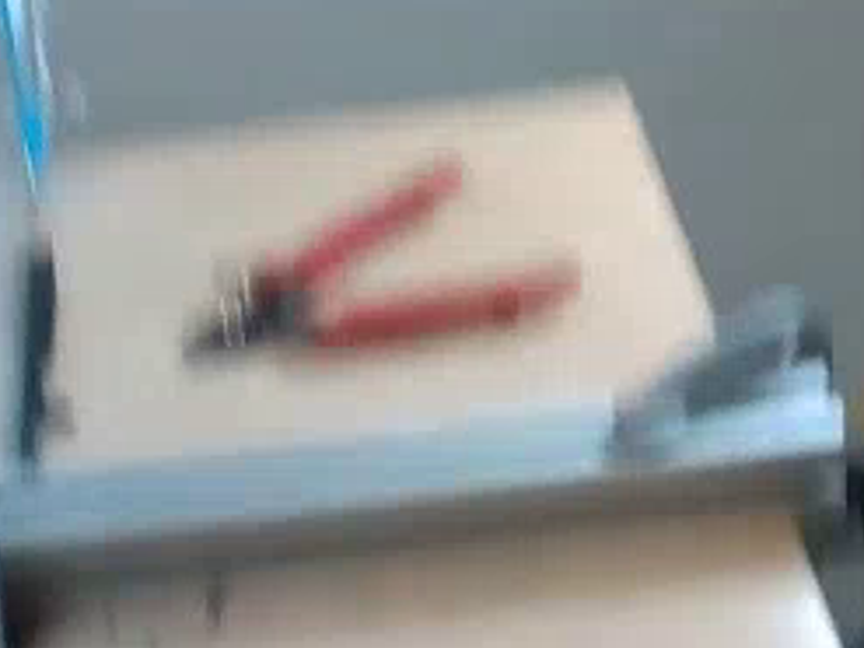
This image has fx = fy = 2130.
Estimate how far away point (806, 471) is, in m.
0.620
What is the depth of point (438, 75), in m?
1.433
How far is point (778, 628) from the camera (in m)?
0.589
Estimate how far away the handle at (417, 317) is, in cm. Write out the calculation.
Actual size ≈ 9.6 cm
Opposite edges: (306, 339), (577, 286)
Apparent size = √((577 - 306)² + (339 - 286)²) = 276 px
Depth = focal length × actual size / apparent size = 2130 × 9.6 / 276 = 74.1 cm
